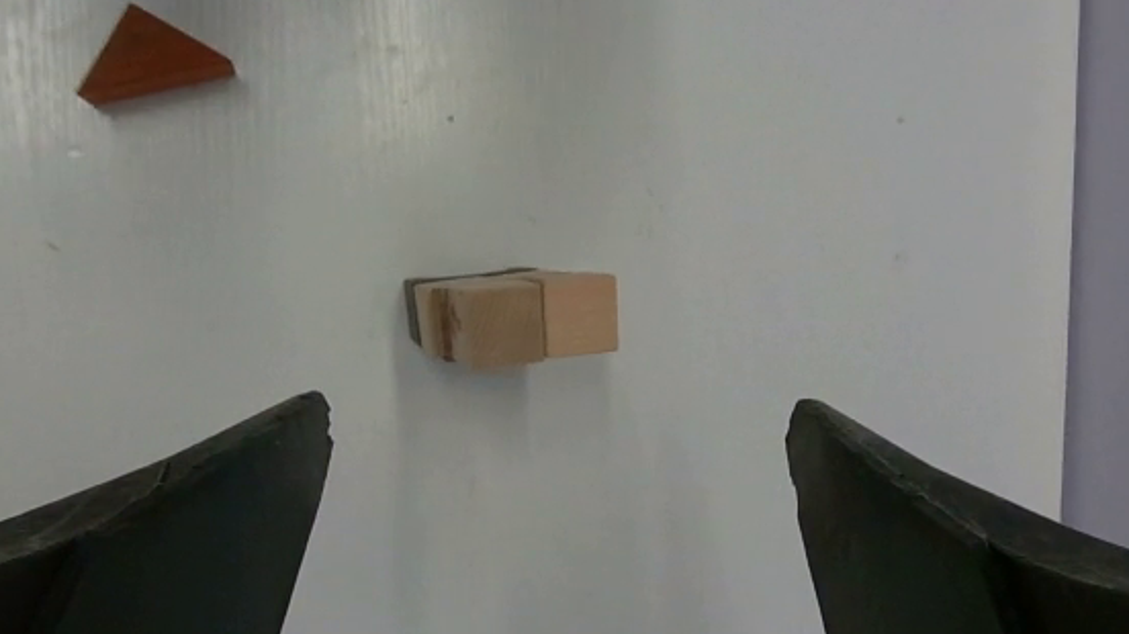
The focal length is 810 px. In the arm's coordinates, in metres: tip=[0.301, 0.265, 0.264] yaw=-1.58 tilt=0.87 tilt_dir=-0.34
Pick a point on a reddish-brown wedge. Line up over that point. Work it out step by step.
Reddish-brown wedge: at (148, 56)
Spot straight below the gripper: (395, 323)
Error right in the image ≈ -0.099 m
Error up in the image ≈ 0.112 m
Image right, in the arm's axes = (cos(yaw), sin(yaw)) = (cos(-1.58), sin(-1.58)) = (-0.009, -1.000)
Image up, in the arm's axes = (-sin(yaw), cos(yaw)) = (1.000, -0.009)
Move = error right · image right + error up · image up = -0.099 · (-0.009, -1.000) + 0.112 · (1.000, -0.009) = (0.113, 0.098) m
Target = tip + move = (0.301, 0.265) + (0.113, 0.098) = (0.414, 0.363) m
Distance to move = √(0.113² + 0.098²) = 0.150 m
Lined up to begin with (within 0.02 m)? 0.150 ≥ 0.02, so no
